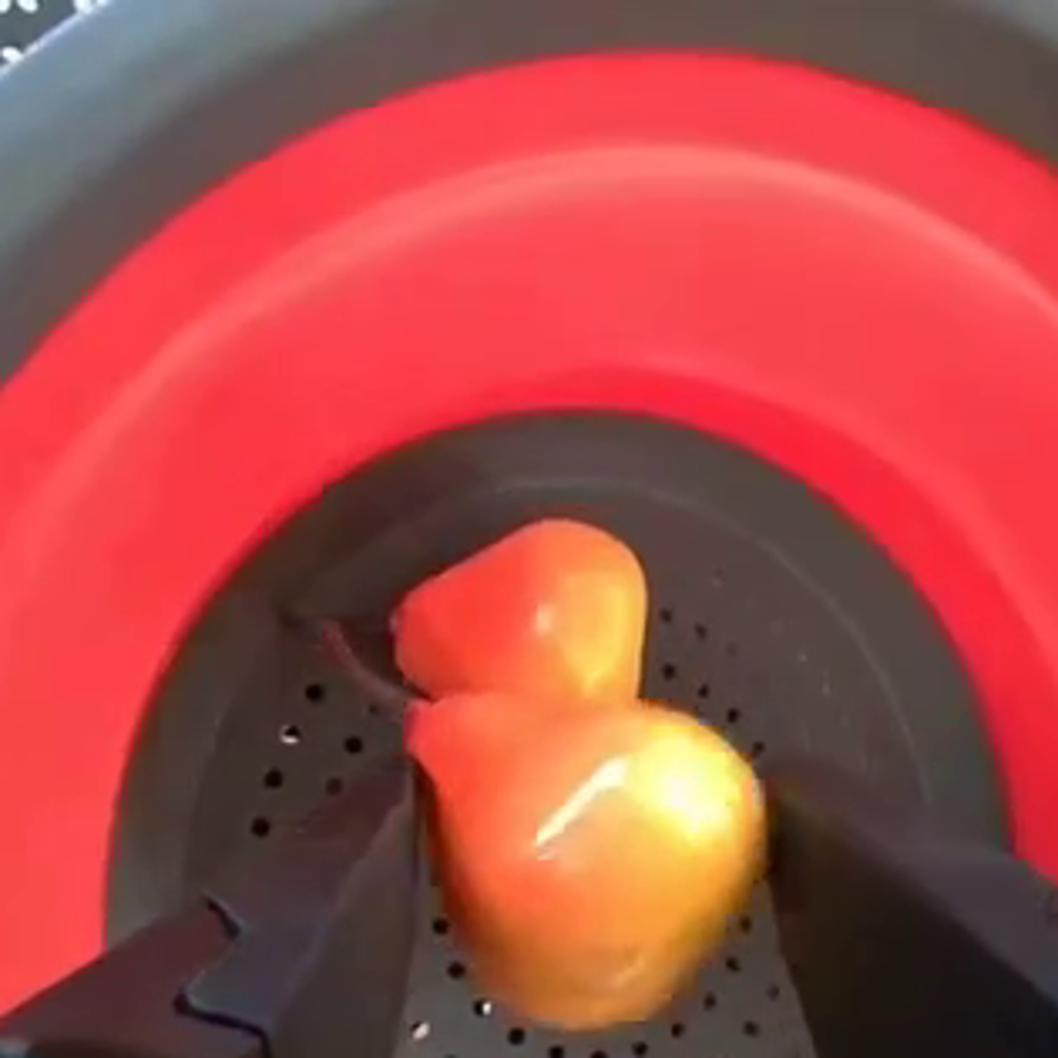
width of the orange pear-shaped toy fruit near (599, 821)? about 3 centimeters
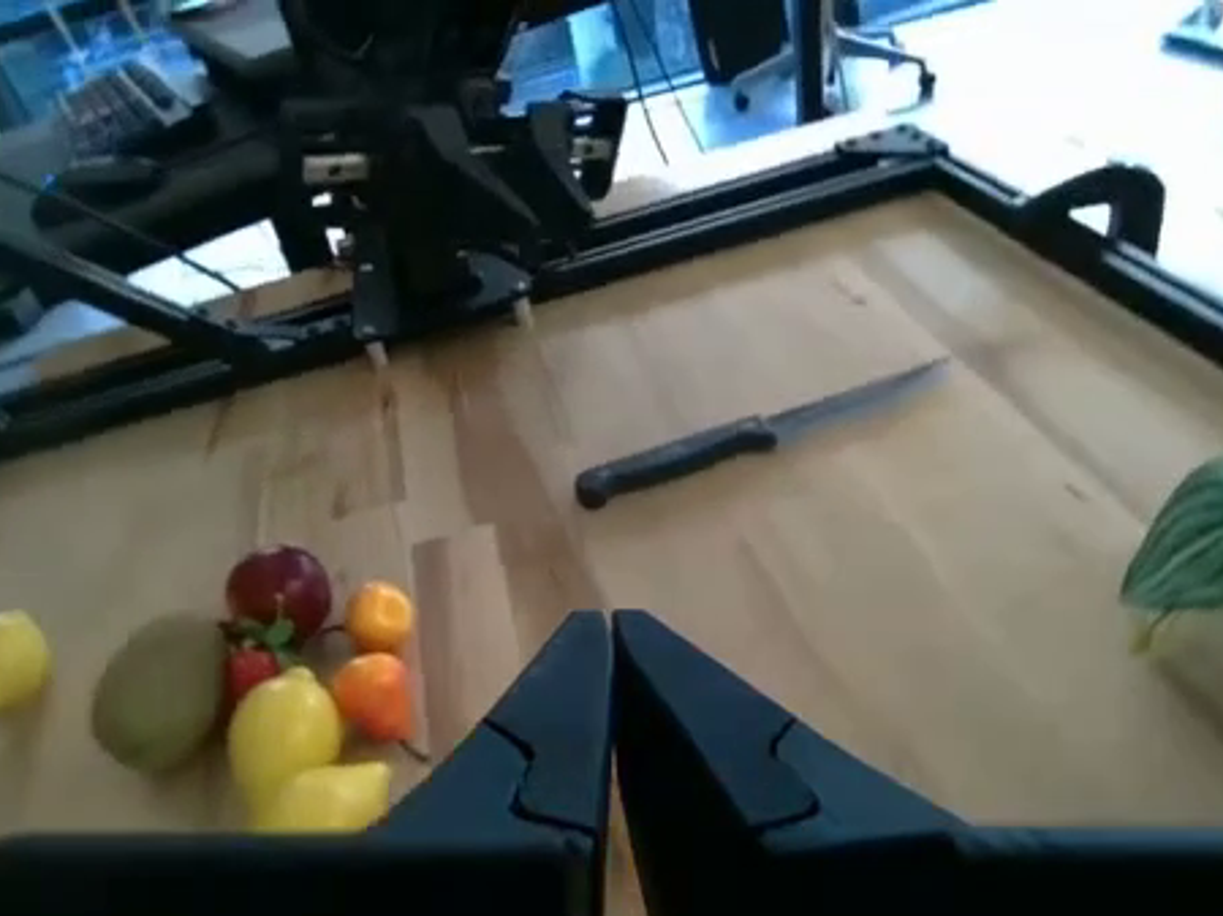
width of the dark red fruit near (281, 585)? about 5 centimeters
